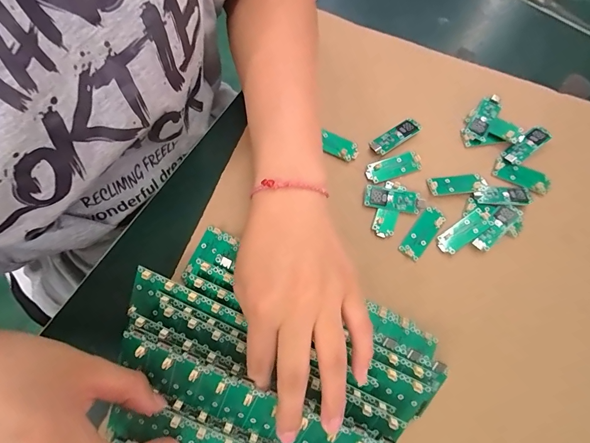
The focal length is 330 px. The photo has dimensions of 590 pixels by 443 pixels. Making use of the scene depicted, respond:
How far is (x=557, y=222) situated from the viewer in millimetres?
366

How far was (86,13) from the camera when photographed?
0.16 m

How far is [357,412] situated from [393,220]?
0.499ft

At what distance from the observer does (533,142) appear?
12.28 inches

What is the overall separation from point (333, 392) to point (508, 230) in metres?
0.21

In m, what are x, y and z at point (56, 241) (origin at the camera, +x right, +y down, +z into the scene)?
(-0.202, 0.017, 0.275)

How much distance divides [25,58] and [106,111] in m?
0.05

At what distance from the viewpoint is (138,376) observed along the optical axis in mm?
209

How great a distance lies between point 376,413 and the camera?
22.7 cm

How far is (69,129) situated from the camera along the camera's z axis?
0.18 m

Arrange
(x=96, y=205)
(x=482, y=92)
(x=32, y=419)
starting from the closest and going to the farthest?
(x=32, y=419)
(x=96, y=205)
(x=482, y=92)

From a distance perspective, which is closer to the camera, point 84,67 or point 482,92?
point 84,67

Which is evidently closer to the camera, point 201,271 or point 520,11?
point 201,271

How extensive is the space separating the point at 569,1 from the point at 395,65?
0.20 m

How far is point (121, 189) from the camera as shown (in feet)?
0.91

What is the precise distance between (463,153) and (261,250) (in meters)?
0.23

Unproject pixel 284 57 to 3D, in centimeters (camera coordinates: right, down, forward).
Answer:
(-0.8, -12.2, 24.8)

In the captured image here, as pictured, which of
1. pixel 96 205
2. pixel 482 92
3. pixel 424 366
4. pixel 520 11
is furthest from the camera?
pixel 520 11

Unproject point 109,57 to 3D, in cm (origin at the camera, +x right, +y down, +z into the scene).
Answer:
(-10.2, -9.1, 18.1)

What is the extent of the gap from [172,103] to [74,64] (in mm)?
65

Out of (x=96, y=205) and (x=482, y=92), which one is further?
(x=482, y=92)

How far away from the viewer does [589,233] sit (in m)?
0.34

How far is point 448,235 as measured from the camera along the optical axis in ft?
0.96
